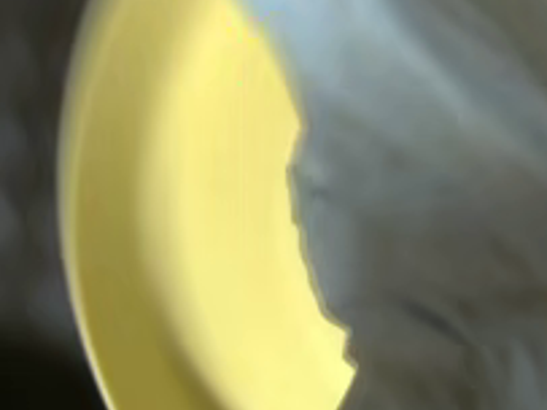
In this picture, how far from the camera is the surface at (12, 214)? Report lengths in centimetres.
21.0 cm.
If you stretched a string from the surface at (101, 405) straight to the surface at (44, 206), how long would it be? Report lengths in centimetres.
Around 4.6 cm.
Could you estimate how far the surface at (230, 322) is from the camera? Report lengths in centimetres.
Looks like 19.0 cm.
Is the surface at (127, 117) less than 30 cm away from where the picture was taken? Yes or no?
yes
Give me the range from the camera to the surface at (295, 295). Report lengths in centimetres.
Looks like 18.6 cm.
For this image, determine the depth of the surface at (44, 206). Report lengths in centimetres.
I'd say 20.7 cm.
